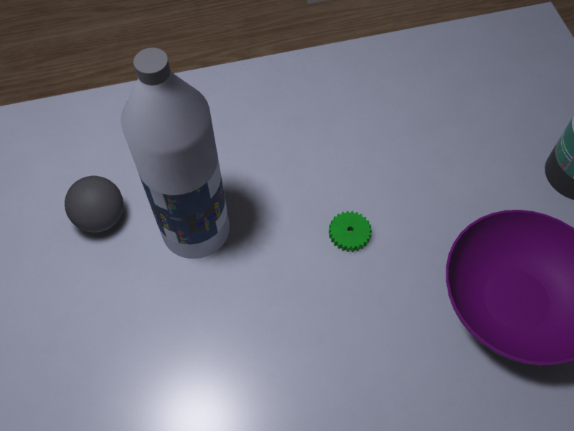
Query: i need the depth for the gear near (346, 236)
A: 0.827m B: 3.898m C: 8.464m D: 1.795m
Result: A: 0.827m
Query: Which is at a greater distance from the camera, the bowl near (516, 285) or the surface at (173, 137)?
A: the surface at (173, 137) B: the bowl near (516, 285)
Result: B: the bowl near (516, 285)
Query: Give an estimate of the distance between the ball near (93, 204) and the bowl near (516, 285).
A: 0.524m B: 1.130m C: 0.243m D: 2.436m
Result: A: 0.524m
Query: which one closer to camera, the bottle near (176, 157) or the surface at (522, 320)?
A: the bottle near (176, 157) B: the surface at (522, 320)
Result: A: the bottle near (176, 157)
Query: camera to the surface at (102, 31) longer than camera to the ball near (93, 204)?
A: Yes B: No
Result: A: Yes
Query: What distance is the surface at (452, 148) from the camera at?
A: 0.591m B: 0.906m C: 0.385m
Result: B: 0.906m
